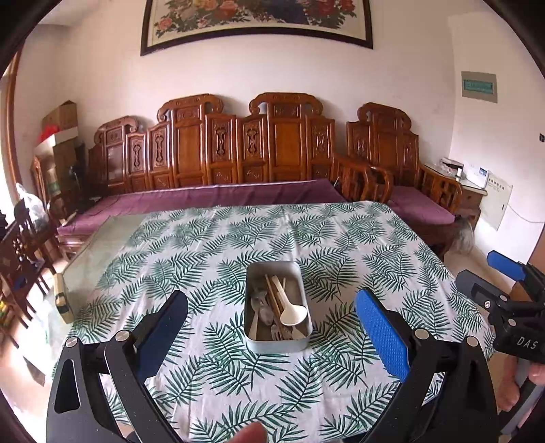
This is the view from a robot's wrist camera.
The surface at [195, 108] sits 1.24 m from the camera.
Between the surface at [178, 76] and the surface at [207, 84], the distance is 0.25 m.
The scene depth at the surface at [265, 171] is 1.43 m.
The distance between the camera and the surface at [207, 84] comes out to 1.18 m.
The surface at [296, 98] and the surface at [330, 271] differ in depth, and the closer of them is the surface at [330, 271].
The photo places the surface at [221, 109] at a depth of 1.27 m.
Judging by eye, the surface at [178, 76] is 1.12 m from the camera.
